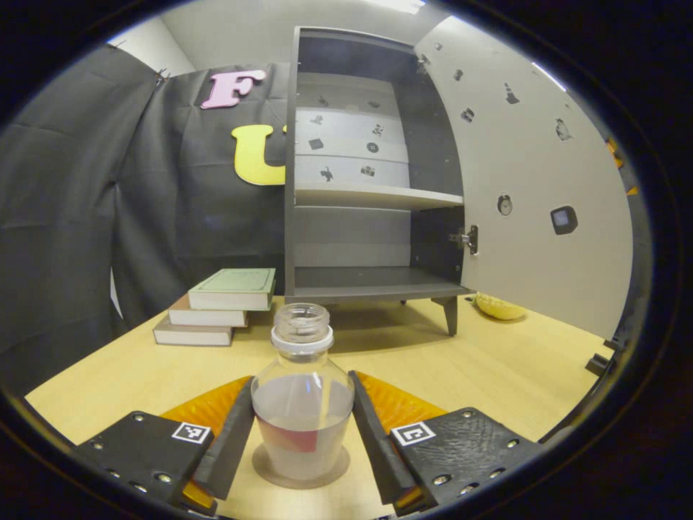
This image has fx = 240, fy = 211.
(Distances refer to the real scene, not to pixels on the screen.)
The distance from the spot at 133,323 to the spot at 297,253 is 78 cm.
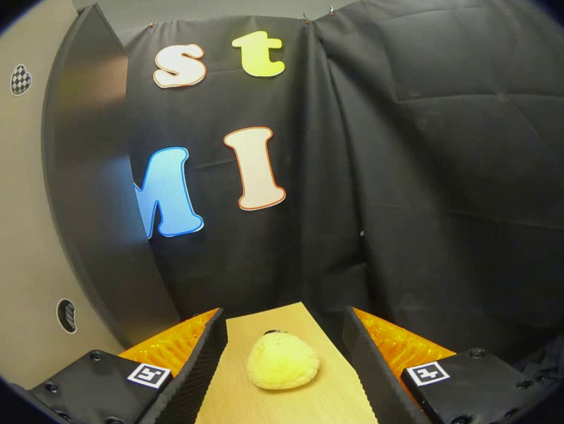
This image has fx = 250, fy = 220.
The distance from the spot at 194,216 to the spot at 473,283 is 87 cm.
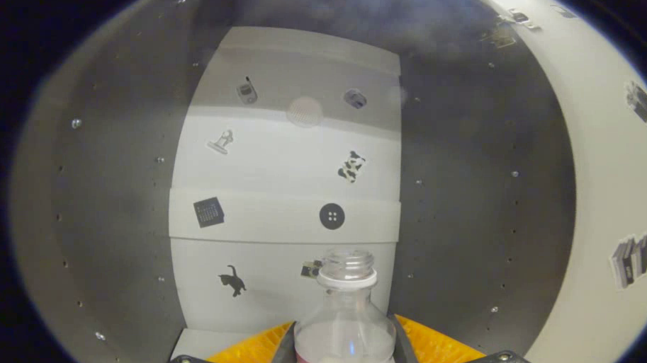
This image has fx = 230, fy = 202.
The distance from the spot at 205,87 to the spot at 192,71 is 5 cm.
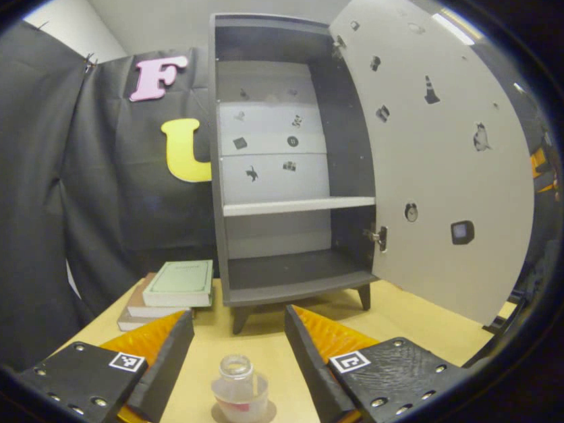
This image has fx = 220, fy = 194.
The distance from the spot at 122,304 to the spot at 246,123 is 82 cm.
